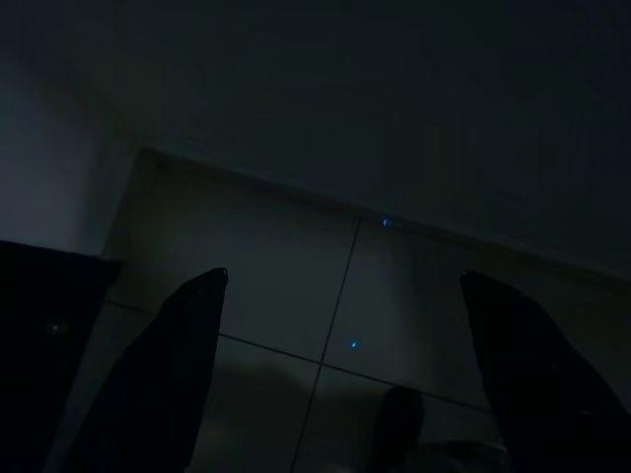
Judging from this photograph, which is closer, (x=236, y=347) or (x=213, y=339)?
(x=213, y=339)

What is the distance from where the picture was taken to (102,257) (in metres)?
0.604

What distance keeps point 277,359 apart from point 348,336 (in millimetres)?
123

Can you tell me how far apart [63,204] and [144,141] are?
7.02 inches

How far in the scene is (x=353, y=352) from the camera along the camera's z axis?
64.5cm

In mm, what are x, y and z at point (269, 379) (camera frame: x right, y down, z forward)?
(-79, 236, 637)

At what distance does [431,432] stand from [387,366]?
12.1 cm

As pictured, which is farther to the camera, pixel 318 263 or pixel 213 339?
pixel 318 263

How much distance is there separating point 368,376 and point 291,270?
21.8 centimetres

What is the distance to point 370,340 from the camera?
0.648m

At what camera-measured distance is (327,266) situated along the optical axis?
67.8cm

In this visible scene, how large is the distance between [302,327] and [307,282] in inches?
3.01

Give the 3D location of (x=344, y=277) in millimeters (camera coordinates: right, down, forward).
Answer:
(46, 71, 672)

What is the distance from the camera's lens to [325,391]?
0.634 metres

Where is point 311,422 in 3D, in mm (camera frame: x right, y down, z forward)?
(-11, 301, 625)

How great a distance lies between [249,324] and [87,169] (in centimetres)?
33.8

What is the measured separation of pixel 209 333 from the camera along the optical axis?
3.70 inches

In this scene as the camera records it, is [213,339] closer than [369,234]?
Yes

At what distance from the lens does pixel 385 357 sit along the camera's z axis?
0.643 metres

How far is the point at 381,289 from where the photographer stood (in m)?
0.665

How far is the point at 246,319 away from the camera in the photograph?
656 millimetres
